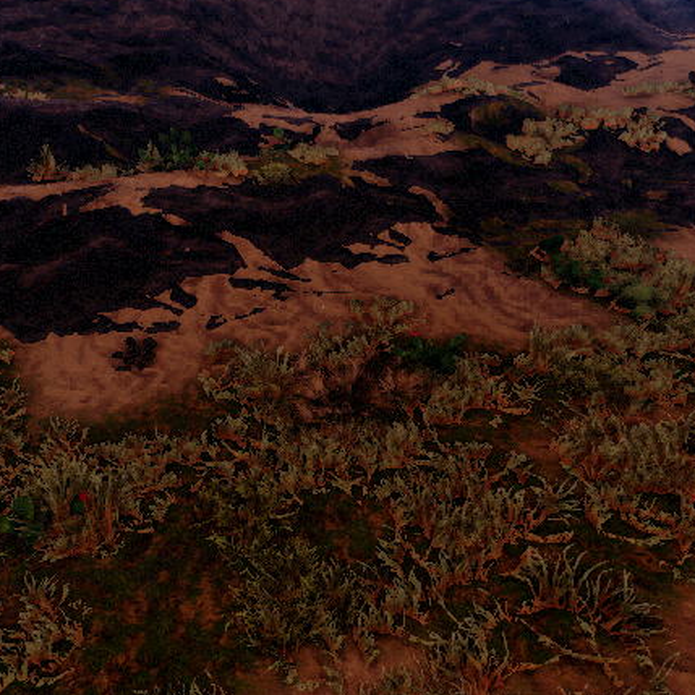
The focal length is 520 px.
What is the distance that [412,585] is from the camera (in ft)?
8.56

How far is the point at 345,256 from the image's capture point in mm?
6572

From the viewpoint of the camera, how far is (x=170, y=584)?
2640 mm

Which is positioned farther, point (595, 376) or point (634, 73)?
point (634, 73)

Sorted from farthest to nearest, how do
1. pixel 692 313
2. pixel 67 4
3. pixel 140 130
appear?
pixel 67 4 > pixel 140 130 > pixel 692 313

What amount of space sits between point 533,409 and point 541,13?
14.8 m

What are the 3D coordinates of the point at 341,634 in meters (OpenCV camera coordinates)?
(-0.04, 1.32, 2.35)

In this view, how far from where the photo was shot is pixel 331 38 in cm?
1433

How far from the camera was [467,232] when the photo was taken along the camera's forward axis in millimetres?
7460

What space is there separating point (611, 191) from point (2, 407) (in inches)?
357

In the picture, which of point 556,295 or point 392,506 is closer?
point 392,506

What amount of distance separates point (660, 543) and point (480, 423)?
1.42 metres

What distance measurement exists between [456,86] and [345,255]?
5.94 meters

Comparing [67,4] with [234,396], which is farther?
[67,4]

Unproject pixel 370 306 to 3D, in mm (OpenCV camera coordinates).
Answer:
(218, -424, 5611)

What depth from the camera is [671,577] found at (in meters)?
2.62

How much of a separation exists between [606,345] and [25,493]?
16.1ft

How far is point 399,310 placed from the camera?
18.4ft

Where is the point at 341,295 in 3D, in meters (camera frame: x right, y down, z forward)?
(-0.10, -0.58, 5.95)

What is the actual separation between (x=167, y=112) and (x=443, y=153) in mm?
4908

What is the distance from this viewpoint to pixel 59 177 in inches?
289

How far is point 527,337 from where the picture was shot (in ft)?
17.7

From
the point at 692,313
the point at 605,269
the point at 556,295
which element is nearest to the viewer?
the point at 692,313
